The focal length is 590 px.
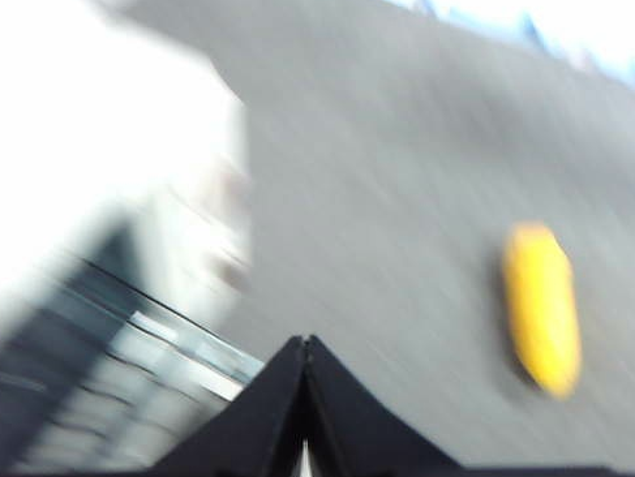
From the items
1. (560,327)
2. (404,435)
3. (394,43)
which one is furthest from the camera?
(394,43)

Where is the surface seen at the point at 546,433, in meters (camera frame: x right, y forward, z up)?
(0.170, 0.447, -0.145)

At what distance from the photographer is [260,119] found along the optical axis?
653 mm

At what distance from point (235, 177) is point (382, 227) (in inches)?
9.01

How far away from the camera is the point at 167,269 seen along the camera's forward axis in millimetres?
357

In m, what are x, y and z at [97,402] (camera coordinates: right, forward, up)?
(-0.149, 0.398, -0.111)

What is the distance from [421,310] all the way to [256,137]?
262 mm

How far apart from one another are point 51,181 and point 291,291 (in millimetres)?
257

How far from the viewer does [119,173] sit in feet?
0.970

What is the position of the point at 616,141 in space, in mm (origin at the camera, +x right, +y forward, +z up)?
(333, 672, 108)

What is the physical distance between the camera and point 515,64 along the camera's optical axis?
753 millimetres

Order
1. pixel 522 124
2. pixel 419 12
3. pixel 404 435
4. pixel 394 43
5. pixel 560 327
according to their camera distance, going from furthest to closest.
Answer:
1. pixel 419 12
2. pixel 394 43
3. pixel 522 124
4. pixel 560 327
5. pixel 404 435

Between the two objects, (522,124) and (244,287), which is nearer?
(244,287)

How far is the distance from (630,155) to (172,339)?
52.9 centimetres

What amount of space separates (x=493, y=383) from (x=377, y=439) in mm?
414

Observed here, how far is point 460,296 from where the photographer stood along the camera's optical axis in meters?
0.522

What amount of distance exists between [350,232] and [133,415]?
255mm

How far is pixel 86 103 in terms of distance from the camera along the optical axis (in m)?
0.325

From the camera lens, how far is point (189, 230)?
1.173 ft

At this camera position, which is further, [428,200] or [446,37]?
[446,37]

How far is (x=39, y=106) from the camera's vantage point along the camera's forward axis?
32.1cm

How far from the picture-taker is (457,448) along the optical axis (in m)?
0.435

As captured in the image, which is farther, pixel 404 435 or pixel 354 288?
pixel 354 288
